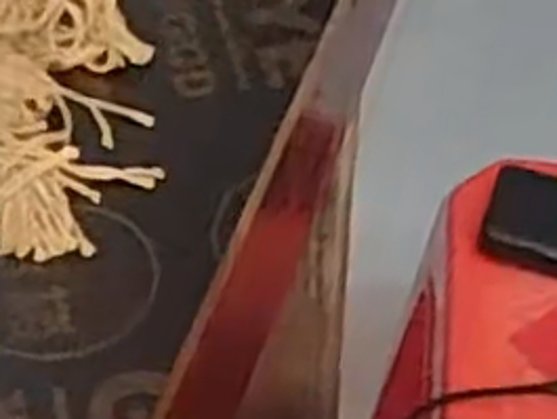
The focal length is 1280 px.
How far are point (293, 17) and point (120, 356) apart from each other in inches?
6.63

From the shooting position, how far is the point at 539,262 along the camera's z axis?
2.819ft

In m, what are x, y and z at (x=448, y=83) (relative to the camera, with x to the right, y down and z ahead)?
(0.262, -0.194, 1.971)

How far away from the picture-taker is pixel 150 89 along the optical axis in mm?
467

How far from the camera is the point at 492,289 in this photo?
0.863m

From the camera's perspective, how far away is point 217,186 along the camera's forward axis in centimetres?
44.2

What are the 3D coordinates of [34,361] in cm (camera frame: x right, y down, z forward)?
(-7.3, 4.6, 38.9)

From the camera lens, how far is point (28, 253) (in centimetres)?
41.5

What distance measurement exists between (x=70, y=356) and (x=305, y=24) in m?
0.173

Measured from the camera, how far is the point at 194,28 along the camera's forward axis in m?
0.492

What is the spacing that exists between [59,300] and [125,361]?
0.031 metres

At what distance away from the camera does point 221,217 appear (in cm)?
43.2

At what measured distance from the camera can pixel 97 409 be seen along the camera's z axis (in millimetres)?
378

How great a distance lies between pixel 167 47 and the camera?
0.481 meters

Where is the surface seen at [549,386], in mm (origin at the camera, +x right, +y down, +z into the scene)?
(172, 112, 798)

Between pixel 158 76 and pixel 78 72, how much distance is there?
28mm

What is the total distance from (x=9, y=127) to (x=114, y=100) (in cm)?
4.4
